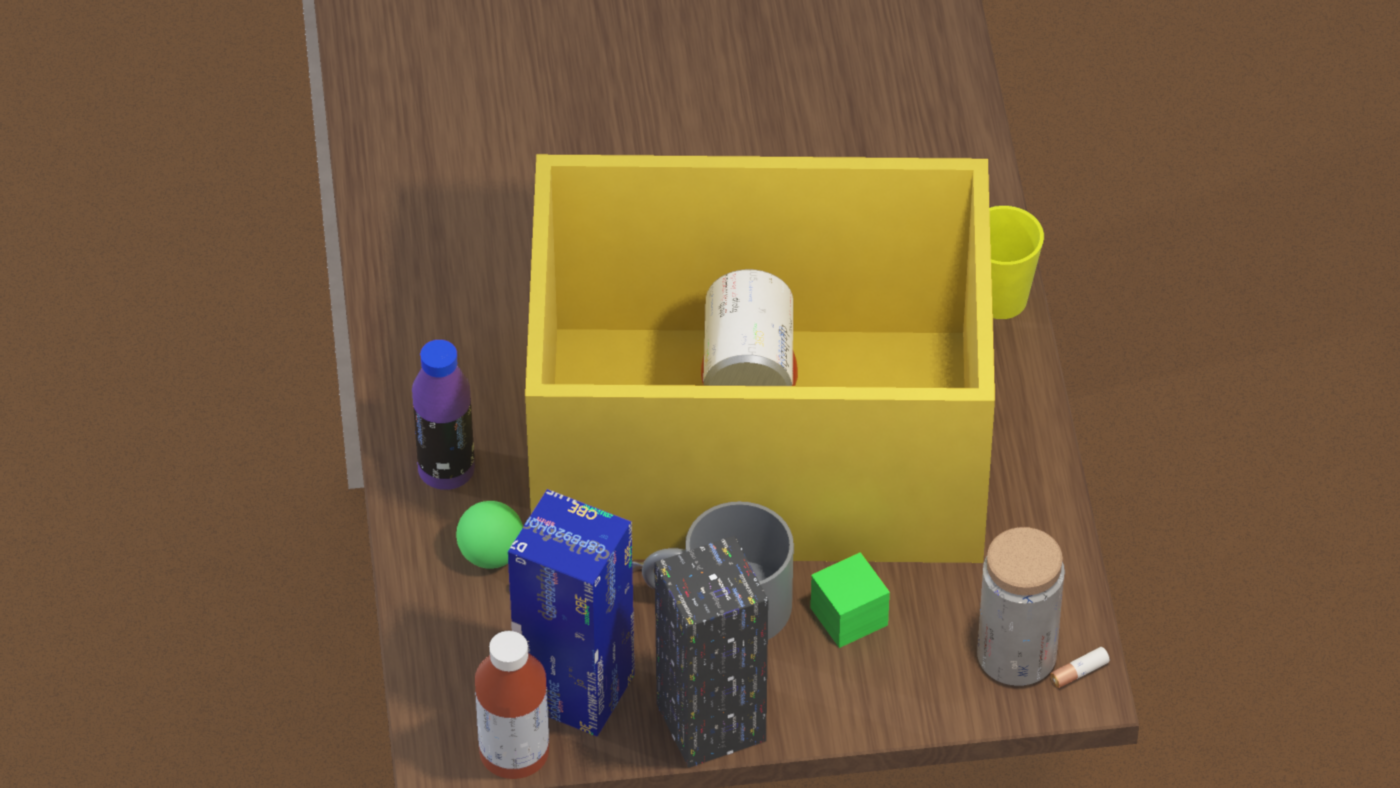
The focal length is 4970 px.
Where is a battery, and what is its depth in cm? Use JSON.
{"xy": [1079, 667], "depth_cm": 411.0}
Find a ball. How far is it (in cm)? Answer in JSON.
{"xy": [488, 533], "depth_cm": 415.0}
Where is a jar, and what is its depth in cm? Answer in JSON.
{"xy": [1020, 606], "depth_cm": 402.2}
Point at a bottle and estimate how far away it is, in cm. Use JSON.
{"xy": [443, 418], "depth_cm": 416.8}
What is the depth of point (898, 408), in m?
4.032
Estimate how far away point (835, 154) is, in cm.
448.0
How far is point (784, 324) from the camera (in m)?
4.164
